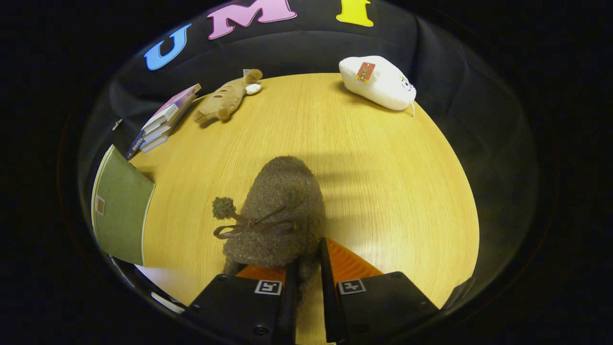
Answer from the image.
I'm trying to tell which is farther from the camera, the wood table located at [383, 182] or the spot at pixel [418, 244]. The wood table located at [383, 182] is further.
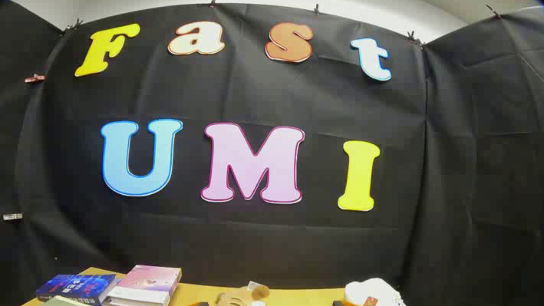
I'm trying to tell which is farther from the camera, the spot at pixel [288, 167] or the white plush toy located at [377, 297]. The spot at pixel [288, 167] is further.
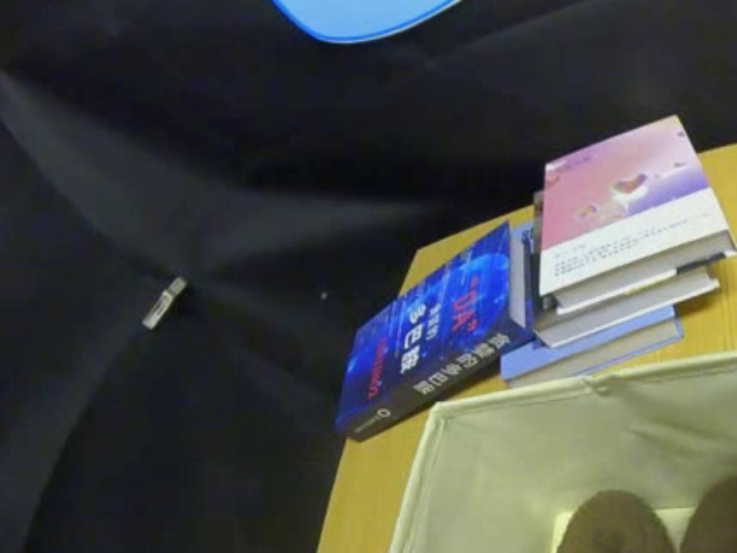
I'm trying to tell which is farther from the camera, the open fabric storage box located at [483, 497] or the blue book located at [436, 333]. The blue book is further.
